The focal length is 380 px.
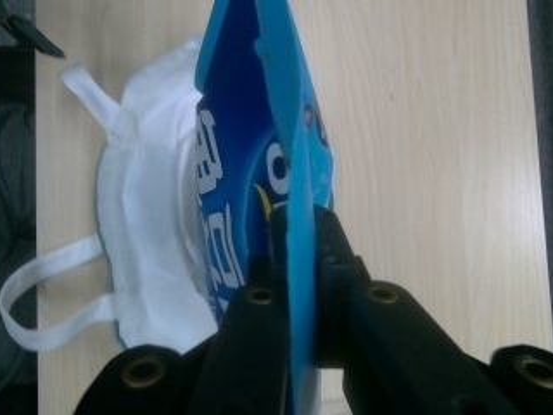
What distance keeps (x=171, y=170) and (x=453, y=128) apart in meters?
0.343

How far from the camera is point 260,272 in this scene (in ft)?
0.280

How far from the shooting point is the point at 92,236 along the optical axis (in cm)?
37.1

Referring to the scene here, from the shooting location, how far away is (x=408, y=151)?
45.0 centimetres

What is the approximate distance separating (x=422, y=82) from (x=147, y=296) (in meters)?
0.396

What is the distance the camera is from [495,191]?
1.551 feet

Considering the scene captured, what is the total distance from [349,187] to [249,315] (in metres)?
0.380

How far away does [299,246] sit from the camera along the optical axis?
7.9cm

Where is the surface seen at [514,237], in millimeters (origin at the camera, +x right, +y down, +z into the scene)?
(295, 38, 475)

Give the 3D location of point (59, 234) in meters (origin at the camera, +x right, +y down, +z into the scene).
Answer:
(-0.216, 0.027, 0.366)

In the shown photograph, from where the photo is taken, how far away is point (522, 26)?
49.6 cm

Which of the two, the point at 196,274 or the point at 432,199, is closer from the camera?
the point at 196,274

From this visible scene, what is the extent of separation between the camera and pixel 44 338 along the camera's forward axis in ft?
1.165

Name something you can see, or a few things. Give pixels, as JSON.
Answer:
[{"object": "pouch", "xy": [279, 156]}]

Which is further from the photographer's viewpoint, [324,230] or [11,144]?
[11,144]

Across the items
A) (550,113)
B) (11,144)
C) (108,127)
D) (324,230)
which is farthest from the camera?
(550,113)

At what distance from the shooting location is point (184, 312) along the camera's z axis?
35.7 centimetres

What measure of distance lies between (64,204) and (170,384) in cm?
37.3
